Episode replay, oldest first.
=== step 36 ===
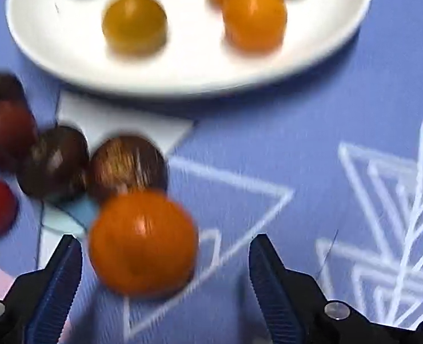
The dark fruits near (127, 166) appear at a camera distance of 156 mm.
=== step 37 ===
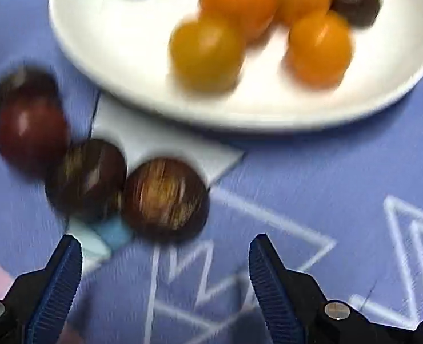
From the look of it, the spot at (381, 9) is 199 mm from the camera.
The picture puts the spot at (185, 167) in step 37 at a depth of 153 mm.
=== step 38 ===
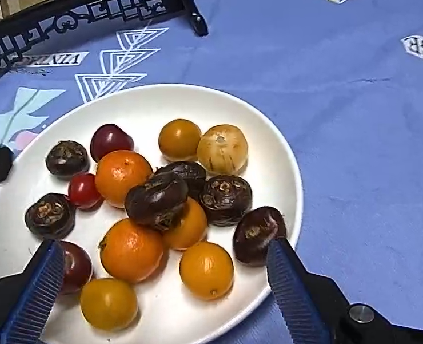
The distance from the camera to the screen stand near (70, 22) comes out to 463 mm.
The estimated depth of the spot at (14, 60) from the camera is 469 mm.
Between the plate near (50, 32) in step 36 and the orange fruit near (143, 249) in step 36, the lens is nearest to the orange fruit.
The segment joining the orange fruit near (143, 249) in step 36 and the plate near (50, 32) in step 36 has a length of 167 mm.
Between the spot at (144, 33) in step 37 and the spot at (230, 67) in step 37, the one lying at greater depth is the spot at (144, 33) in step 37.
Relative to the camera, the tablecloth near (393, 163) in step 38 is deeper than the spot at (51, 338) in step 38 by 90 mm.
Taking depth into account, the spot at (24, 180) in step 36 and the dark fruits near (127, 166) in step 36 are 52 mm apart.
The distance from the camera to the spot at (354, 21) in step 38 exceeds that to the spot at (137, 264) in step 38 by 221 mm.
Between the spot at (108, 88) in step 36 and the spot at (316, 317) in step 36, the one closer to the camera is the spot at (316, 317) in step 36.
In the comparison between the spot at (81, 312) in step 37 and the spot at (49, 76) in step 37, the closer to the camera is the spot at (81, 312) in step 37.
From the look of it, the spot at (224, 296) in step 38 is 227 mm from the camera.
